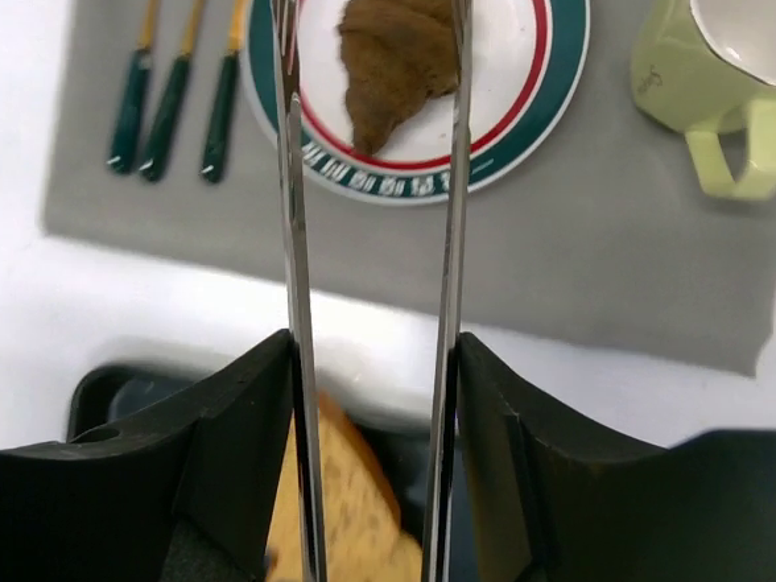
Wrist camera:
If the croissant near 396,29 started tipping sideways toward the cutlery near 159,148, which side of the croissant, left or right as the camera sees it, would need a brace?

left

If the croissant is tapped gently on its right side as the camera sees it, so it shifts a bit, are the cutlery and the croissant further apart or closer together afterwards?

closer together

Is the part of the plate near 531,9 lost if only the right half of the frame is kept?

no

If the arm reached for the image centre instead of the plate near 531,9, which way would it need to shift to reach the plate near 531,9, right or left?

right

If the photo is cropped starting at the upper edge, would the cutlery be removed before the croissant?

no

